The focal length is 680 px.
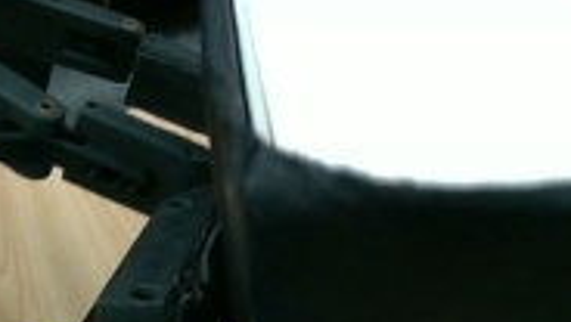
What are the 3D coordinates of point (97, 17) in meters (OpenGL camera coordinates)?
(-0.058, 0.044, -0.213)

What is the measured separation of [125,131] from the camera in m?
0.173

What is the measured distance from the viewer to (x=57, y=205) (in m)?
0.385

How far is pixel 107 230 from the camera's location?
0.370m

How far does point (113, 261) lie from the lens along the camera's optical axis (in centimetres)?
35.2

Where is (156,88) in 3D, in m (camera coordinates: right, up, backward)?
(-0.040, 0.023, -0.216)

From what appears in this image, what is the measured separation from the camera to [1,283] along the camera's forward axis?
13.55 inches

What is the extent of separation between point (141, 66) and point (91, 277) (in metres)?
0.169

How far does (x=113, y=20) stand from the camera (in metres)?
0.215

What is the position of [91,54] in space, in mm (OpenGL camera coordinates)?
(-61, 34, -219)

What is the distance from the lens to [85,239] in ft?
1.197

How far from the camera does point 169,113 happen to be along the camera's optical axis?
0.221m

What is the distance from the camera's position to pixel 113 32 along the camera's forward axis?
21.3 cm

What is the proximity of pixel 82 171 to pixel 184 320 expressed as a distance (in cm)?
11.5
